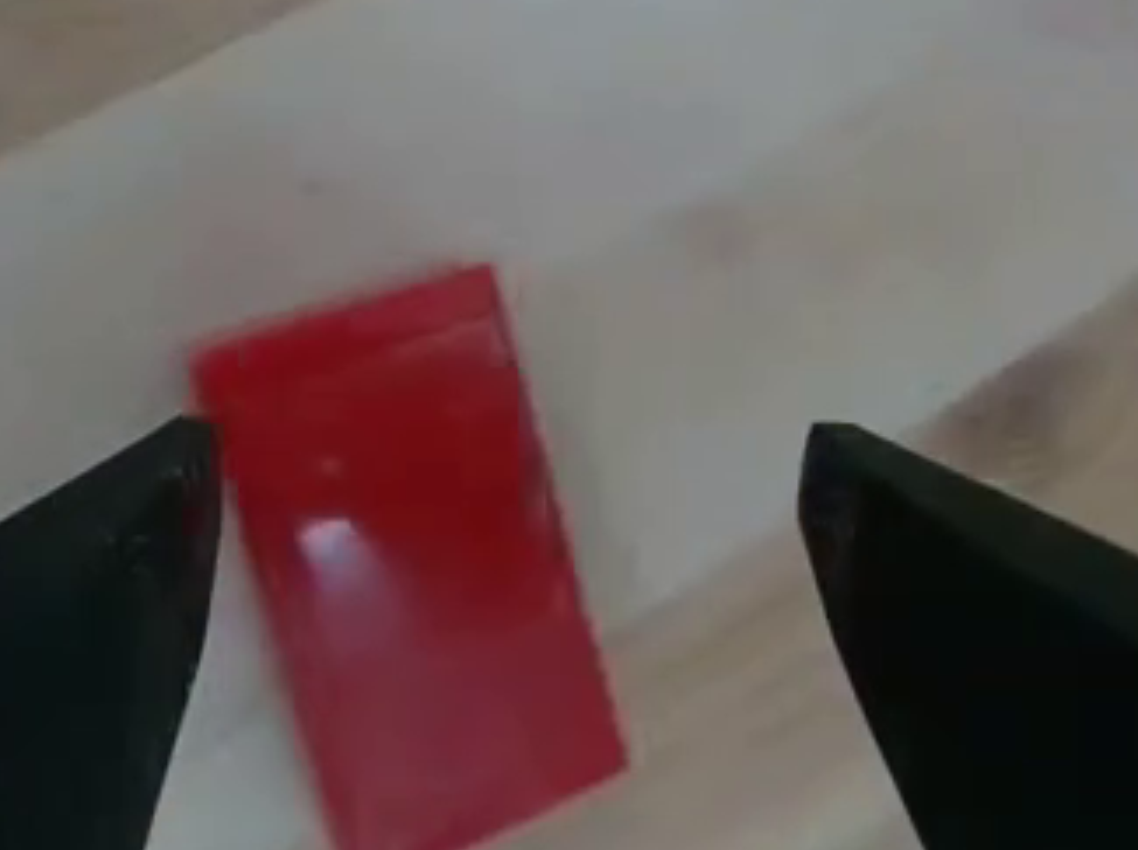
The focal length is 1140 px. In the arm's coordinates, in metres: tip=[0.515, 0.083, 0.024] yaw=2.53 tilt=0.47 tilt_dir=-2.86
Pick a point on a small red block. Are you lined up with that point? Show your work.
Small red block: pixel (407, 568)
Going straight down, the gripper lands at: (460, 443)
Gap right in the picture ~ -0.006 m
Gap up in the picture ~ -0.014 m
Picture right, in the arm's axes = (cos(yaw), sin(yaw)) = (cos(2.53), sin(2.53)) = (-0.819, 0.574)
Picture up, in the arm's axes = (-sin(yaw), cos(yaw)) = (-0.574, -0.819)
Move = gap right * picture right + gap up * picture up = -0.006 * (-0.819, 0.574) + (-0.014) * (-0.574, -0.819) = (0.013, 0.008) m
New position = tip + move = (0.515, 0.083) + (0.013, 0.008) = (0.528, 0.091) m
Distance to move = sqrt(0.013**2 + 0.008**2) = 0.015 m
Lined up (within 0.02 m)? 0.015 < 0.02, so yes
